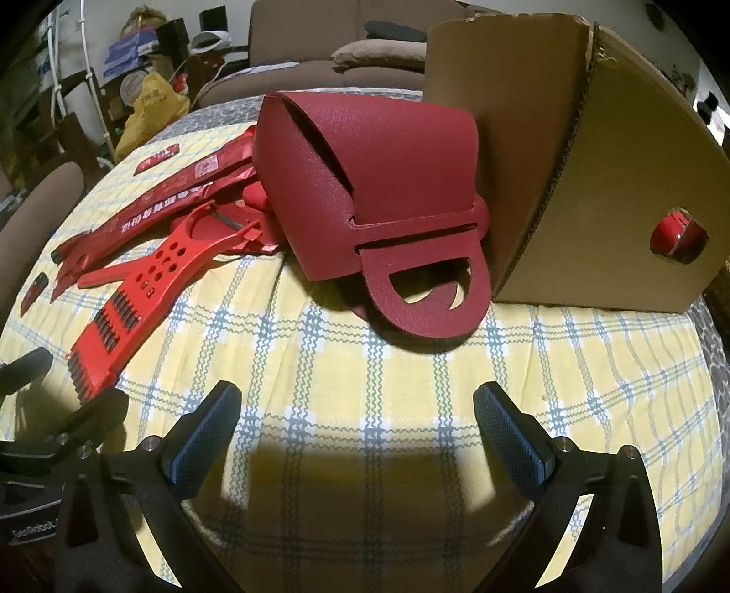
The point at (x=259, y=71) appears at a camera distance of 31.0 inches.
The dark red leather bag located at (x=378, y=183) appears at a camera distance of 4.1 inches.
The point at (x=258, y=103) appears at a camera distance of 16.2 inches.
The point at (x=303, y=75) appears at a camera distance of 30.4 inches.
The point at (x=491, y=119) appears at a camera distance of 4.4 inches.
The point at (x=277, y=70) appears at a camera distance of 30.8 inches.
